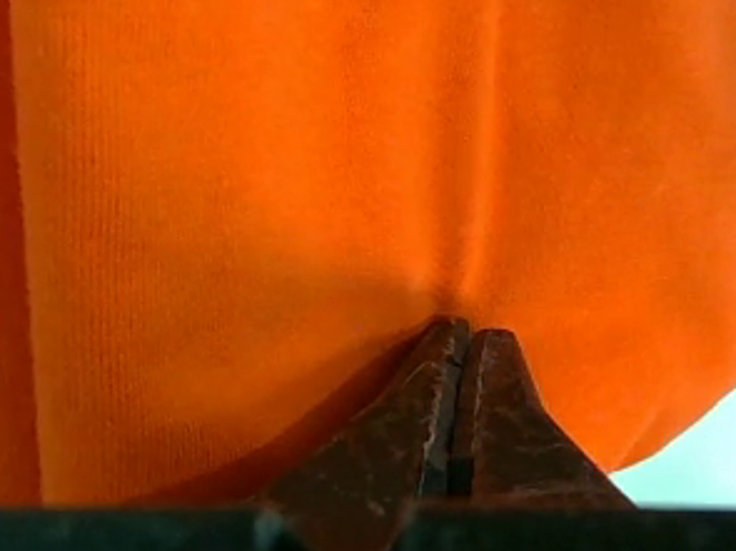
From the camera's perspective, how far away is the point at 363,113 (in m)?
0.120

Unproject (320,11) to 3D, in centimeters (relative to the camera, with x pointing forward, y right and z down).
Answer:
(11.1, -0.5, -3.0)

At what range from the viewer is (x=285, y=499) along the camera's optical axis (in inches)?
3.35

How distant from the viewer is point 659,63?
168 mm

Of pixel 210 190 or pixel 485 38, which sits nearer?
pixel 210 190

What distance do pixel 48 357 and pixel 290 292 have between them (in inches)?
1.14

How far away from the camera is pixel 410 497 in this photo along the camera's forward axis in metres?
0.084

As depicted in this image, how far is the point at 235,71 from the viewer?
0.340 feet

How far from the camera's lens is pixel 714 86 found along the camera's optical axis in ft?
0.606

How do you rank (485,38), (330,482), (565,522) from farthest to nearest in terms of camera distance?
(485,38)
(330,482)
(565,522)

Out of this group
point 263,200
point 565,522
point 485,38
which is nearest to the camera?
point 565,522

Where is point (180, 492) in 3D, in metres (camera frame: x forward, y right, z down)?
(0.115, -0.021, 0.024)

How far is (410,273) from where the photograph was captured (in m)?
0.135

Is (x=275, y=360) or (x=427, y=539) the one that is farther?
(x=275, y=360)

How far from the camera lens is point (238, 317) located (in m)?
0.113

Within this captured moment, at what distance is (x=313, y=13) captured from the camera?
110 millimetres

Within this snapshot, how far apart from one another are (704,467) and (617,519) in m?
0.273

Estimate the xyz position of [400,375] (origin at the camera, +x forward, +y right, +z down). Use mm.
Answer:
(123, 4, 12)

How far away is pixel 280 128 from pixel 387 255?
0.089 feet

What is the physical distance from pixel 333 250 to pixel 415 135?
0.020 metres

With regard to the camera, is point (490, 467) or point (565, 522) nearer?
point (565, 522)

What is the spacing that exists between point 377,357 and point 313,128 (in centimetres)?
3.6
